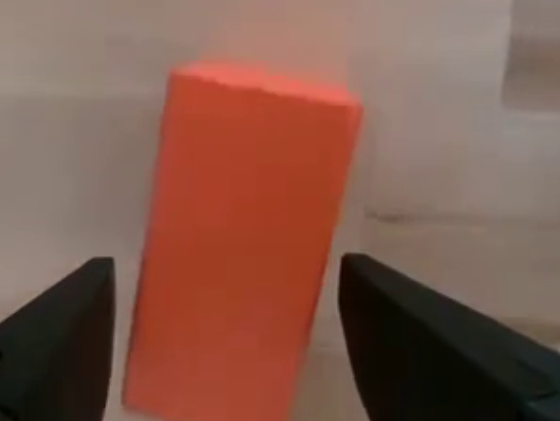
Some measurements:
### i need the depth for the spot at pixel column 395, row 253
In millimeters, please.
132

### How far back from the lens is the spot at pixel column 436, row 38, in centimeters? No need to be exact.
12

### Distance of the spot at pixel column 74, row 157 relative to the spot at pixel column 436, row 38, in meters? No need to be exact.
0.08

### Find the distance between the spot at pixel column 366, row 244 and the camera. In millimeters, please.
131

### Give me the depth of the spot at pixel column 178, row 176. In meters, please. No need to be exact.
0.10

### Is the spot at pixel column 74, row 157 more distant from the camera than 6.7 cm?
yes

